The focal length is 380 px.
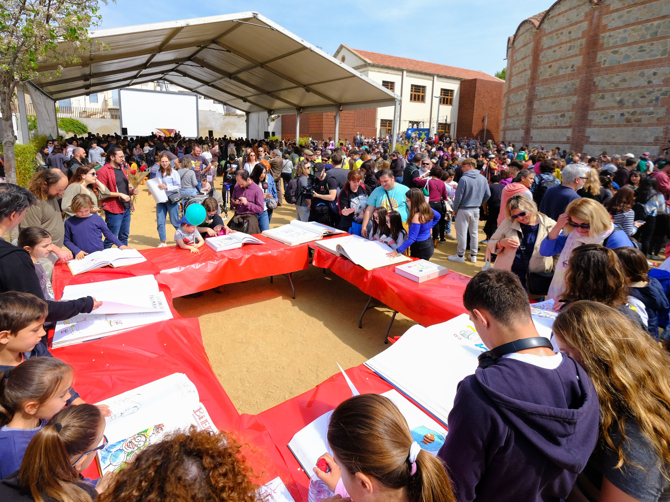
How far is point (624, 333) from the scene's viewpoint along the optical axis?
1280 millimetres

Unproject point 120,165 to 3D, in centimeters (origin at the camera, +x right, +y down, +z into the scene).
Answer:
(-366, -145, 647)

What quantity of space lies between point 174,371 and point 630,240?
12.7 ft

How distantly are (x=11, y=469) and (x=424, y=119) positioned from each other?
34.8m

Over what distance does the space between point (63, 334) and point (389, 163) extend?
6.77 metres

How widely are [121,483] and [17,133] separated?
65.0ft

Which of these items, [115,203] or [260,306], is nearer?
[260,306]

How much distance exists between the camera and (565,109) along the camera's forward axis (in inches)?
726

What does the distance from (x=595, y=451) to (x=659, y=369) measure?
331 mm

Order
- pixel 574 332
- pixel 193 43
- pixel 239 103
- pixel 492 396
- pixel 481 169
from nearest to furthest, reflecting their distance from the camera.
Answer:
1. pixel 492 396
2. pixel 574 332
3. pixel 481 169
4. pixel 193 43
5. pixel 239 103

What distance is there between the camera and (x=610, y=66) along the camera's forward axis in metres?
16.2

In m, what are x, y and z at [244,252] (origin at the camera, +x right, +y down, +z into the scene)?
(-0.98, 0.01, 4.09)

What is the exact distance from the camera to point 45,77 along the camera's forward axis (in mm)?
8806

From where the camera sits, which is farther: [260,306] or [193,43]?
[193,43]

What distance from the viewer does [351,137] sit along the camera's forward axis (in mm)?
30682

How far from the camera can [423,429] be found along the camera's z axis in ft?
5.31

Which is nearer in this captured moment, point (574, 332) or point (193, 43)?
point (574, 332)

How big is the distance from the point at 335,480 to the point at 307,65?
13180 millimetres

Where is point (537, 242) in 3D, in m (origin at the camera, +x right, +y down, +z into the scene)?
(1.92, -0.08, 3.66)

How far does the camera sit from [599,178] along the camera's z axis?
6.35 meters

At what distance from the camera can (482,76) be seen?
122 feet

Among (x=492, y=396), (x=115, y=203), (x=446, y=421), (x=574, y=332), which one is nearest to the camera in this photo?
(x=492, y=396)

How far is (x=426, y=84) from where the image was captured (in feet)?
106
